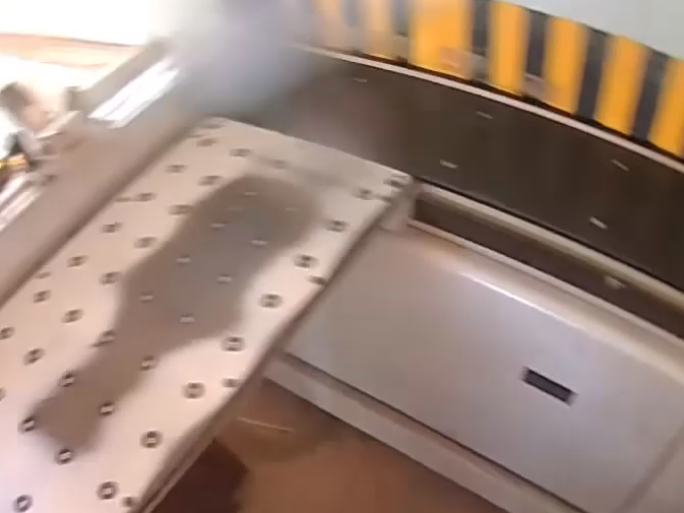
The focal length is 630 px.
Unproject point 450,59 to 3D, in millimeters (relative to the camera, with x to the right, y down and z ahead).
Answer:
(207, -361, 1092)

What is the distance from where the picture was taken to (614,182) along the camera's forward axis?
0.97 meters

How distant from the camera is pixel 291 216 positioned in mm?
895

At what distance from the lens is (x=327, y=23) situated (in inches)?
46.48

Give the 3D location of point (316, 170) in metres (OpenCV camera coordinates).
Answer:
(-0.036, -0.131, 0.950)

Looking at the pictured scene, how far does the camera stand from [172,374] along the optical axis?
72.1 cm

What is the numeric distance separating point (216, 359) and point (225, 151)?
0.39 metres

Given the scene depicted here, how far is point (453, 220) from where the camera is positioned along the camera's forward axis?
94.6 cm

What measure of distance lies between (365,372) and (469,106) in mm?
587

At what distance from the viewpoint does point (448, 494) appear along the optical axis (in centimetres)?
133.9

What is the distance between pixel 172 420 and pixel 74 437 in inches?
4.89

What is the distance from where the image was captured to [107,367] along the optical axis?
2.401 ft

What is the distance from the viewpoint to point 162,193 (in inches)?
37.82

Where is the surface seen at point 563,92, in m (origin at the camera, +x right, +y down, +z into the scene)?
(0.392, -0.292, 1.017)

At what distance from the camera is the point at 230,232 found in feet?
2.89

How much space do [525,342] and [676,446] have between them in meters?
0.31
